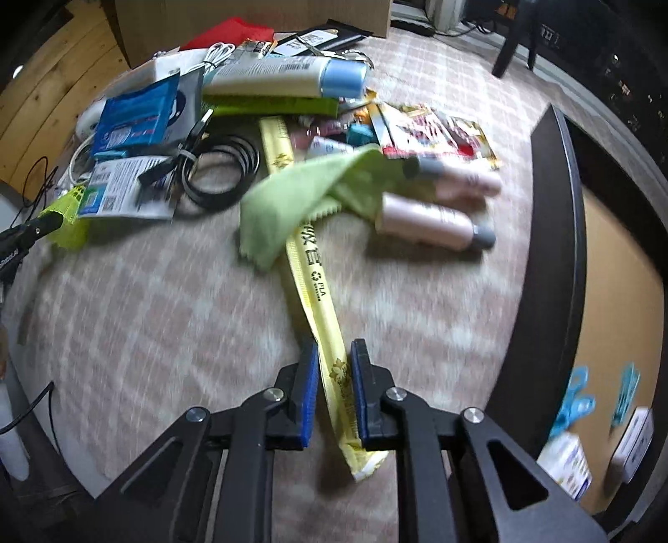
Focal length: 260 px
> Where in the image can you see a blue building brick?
can't see any blue building brick
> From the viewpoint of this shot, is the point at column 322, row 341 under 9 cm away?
no
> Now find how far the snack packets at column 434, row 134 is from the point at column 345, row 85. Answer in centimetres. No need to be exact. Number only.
6
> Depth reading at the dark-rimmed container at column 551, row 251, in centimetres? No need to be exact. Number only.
11
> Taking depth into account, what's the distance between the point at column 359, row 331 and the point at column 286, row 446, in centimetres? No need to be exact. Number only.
7
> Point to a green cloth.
column 301, row 196
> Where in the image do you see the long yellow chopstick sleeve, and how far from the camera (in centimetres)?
column 313, row 284, 12 cm
